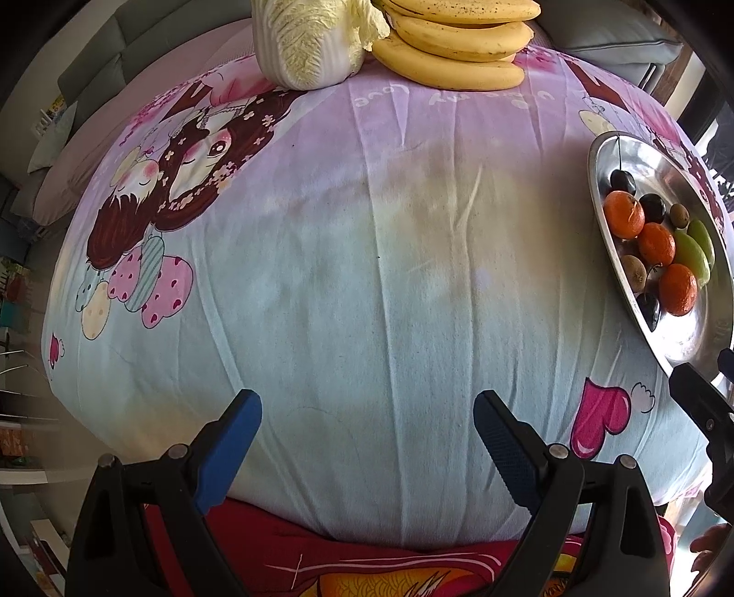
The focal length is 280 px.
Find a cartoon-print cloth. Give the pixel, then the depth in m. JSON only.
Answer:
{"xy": [348, 256], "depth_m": 0.173}

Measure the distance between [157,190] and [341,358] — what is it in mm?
283

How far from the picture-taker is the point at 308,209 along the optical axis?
0.608ft

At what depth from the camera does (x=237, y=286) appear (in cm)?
18.0

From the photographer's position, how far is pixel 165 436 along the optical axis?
0.164 meters

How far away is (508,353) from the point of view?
0.144m

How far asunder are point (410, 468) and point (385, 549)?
2.37 inches

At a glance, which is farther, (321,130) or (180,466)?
(321,130)

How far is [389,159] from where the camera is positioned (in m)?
0.186

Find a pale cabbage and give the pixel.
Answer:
(312,41)

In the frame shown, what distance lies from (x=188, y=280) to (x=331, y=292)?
12.2 centimetres

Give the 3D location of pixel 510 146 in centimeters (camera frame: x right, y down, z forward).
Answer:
(11.6, -13.6, 17.4)

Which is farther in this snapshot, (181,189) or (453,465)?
(181,189)

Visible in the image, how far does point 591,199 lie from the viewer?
0.504 feet

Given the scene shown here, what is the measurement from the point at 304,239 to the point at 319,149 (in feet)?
0.277

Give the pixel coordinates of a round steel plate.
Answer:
(601, 183)

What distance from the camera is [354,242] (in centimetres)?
17.4

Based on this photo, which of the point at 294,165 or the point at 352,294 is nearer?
the point at 352,294

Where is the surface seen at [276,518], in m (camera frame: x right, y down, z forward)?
(-0.058, 0.131, 0.141)

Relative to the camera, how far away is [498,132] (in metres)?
0.178
